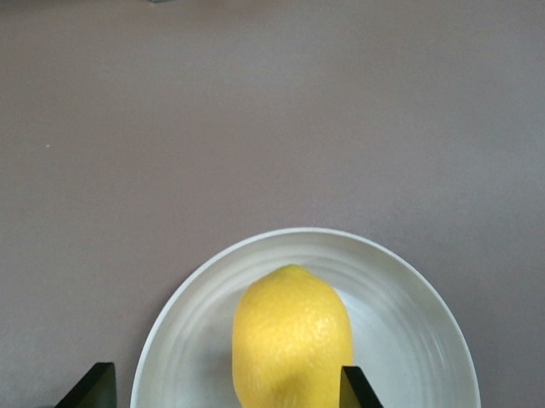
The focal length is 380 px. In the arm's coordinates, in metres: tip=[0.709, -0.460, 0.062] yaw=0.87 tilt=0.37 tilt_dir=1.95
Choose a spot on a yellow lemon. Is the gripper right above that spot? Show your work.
Yellow lemon: pixel (291, 348)
Where the gripper would land: (218, 372)
Offset right in the image ≈ 0.027 m
Offset up in the image ≈ 0.015 m
Image right, in the arm's axes = (cos(yaw), sin(yaw)) = (cos(0.87), sin(0.87)) = (0.645, 0.764)
Image up, in the arm's axes = (-sin(yaw), cos(yaw)) = (-0.764, 0.645)
Move = offset right × image right + offset up × image up = 0.027 × (0.645, 0.764) + 0.015 × (-0.764, 0.645) = (0.006, 0.030) m
Target = tip + move = (0.709, -0.460) + (0.006, 0.030) = (0.715, -0.430) m
Distance to move = √(0.006² + 0.030²) = 0.031 m
Lined up (within 0.02 m)? 0.031 ≥ 0.02, so no
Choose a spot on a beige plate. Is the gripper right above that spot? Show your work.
Beige plate: pixel (427, 325)
Where the gripper would land: (218, 372)
Offset right in the image ≈ 0.128 m
Offset up in the image ≈ 0.024 m
Image right, in the arm's axes = (cos(yaw), sin(yaw)) = (cos(0.87), sin(0.87)) = (0.645, 0.764)
Image up, in the arm's axes = (-sin(yaw), cos(yaw)) = (-0.764, 0.645)
Move = offset right × image right + offset up × image up = 0.128 × (0.645, 0.764) + 0.024 × (-0.764, 0.645) = (0.064, 0.113) m
Target = tip + move = (0.709, -0.460) + (0.064, 0.113) = (0.773, -0.347) m
Distance to move = √(0.064² + 0.113²) = 0.130 m
Lined up (within 0.02 m)? 0.130 ≥ 0.02, so no
